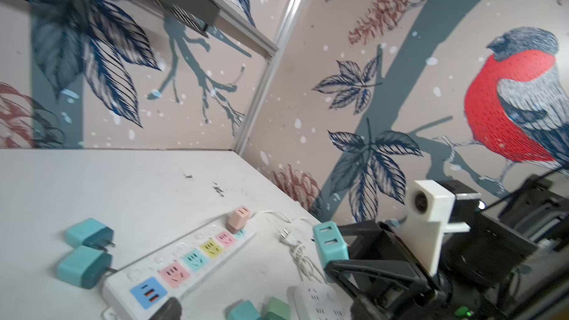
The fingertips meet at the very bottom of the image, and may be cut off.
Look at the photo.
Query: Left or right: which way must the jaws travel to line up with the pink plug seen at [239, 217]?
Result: Should be left.
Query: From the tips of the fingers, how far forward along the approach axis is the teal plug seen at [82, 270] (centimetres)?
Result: 13.8 centimetres along the approach axis.
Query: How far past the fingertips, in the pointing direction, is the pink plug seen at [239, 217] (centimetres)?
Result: The pink plug seen at [239, 217]: 30.0 centimetres.
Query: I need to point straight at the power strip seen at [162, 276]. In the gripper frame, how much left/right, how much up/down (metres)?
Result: It's 0.146 metres to the left and 0.162 metres down in the gripper's frame.
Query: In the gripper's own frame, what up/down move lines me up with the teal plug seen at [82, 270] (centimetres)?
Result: The up/down offset of the teal plug seen at [82, 270] from the tool axis, in the gripper's frame, is 12.5 centimetres down.
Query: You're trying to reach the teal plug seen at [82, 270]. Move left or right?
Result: Easy: left.
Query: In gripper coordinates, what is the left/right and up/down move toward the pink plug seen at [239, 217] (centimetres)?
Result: To line the gripper up with the pink plug seen at [239, 217] in its own frame, it should move 4.7 centimetres to the left and 16.3 centimetres down.
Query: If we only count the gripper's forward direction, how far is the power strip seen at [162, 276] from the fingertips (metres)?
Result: 0.160 metres forward.
